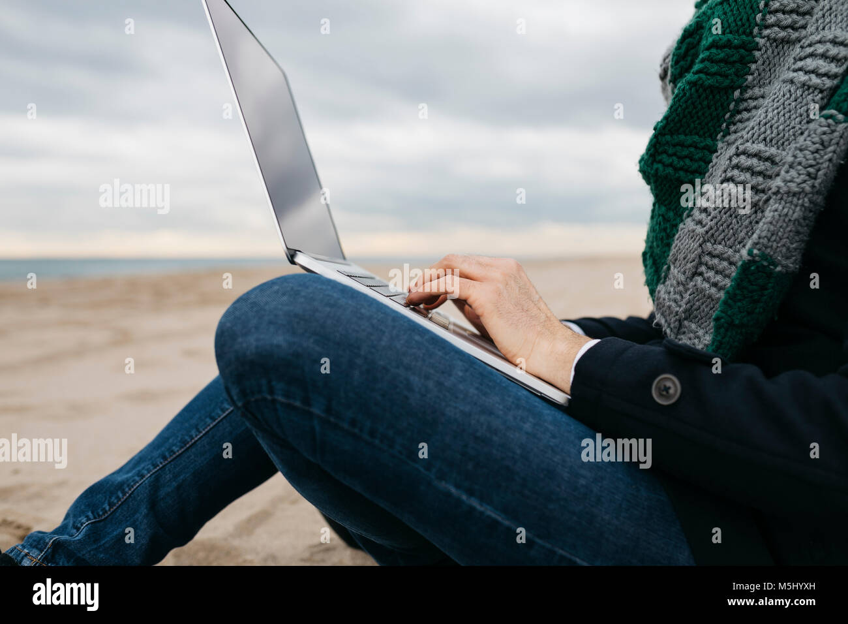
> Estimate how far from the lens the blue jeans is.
Approx. 62.4 cm
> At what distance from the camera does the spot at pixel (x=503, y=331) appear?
Approx. 76.2 cm
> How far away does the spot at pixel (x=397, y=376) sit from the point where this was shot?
Approx. 61.0 cm
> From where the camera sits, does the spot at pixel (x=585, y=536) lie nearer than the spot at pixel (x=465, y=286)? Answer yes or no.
Yes
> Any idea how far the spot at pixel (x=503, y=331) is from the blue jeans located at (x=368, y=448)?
Approx. 21.5 cm
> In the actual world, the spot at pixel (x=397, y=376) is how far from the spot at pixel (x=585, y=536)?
Approx. 21.6 cm
